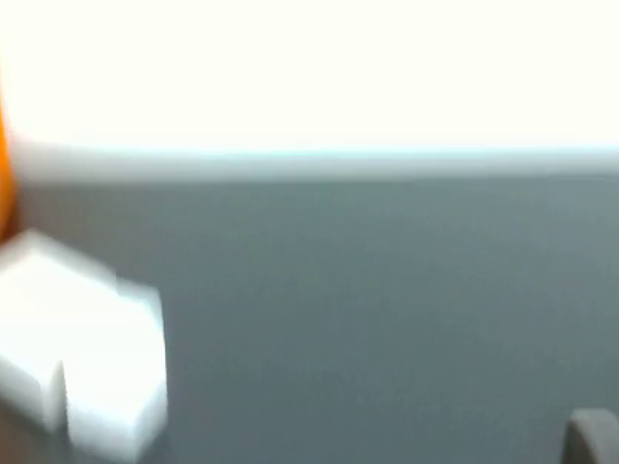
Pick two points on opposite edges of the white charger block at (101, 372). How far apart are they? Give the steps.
True size ≈ 4.0 cm
Edges: (64, 374), (165, 369)
Size in pixels = √((165 - 64)² + (374 - 369)²) = 101 px
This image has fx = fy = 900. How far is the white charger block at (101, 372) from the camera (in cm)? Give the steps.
Depth = focal length × true size / size in pixels = 900 × 4.0 / 101 = 35.6 cm
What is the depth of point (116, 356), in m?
0.358
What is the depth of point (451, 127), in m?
0.613
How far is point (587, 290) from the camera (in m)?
0.475
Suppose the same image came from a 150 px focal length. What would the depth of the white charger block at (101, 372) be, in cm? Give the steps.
Depth = focal length × true size / size in pixels = 150 × 4.0 / 101 = 5.9 cm
